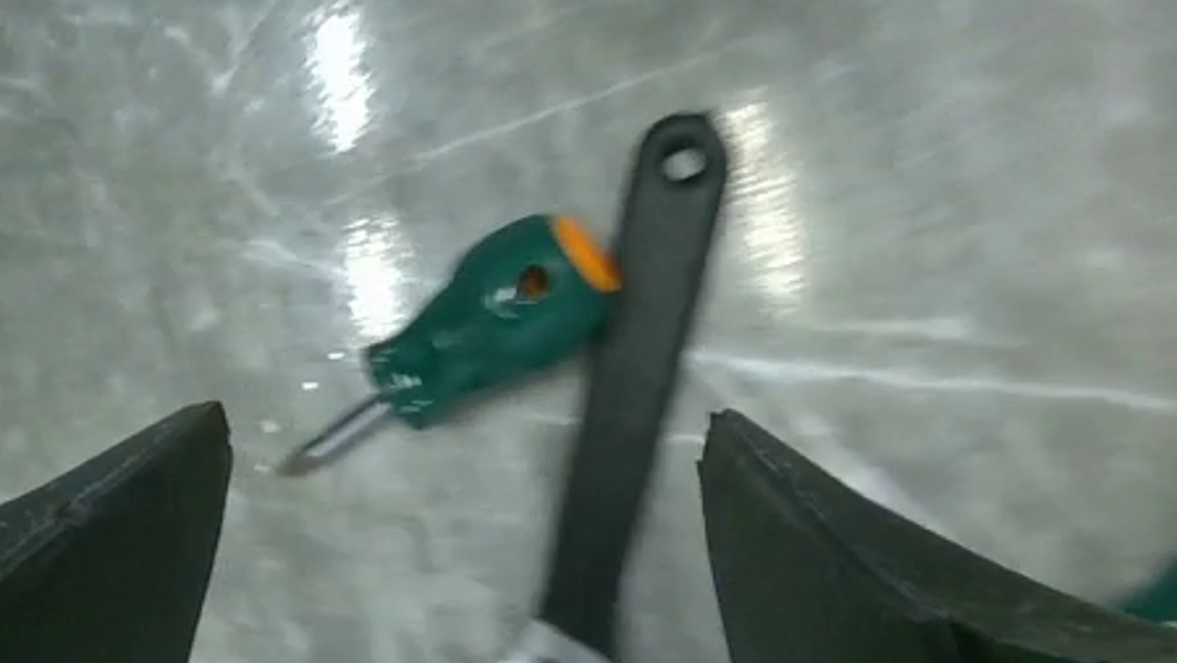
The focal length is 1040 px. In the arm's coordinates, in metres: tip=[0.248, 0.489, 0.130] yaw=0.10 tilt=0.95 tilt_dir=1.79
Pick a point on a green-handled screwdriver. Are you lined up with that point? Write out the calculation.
Green-handled screwdriver: pixel (522, 302)
Going straight down, the gripper lands at: (553, 404)
Gap right in the image ≈ -0.004 m
Gap up in the image ≈ 0.023 m
Image right, in the arm's axes = (cos(yaw), sin(yaw)) = (cos(0.10), sin(0.10)) = (0.995, 0.100)
Image up, in the arm's axes = (-sin(yaw), cos(yaw)) = (-0.100, 0.995)
Move = gap right × image right + gap up × image up = -0.004 × (0.995, 0.100) + 0.023 × (-0.100, 0.995) = (-0.006, 0.022) m
Goal = tip + move = (0.248, 0.489) + (-0.006, 0.022) = (0.242, 0.511) m
Length of the move = √((-0.006)² + 0.022²) = 0.023 m
Lined up (within 0.02 m)? 0.023 ≥ 0.02, so no
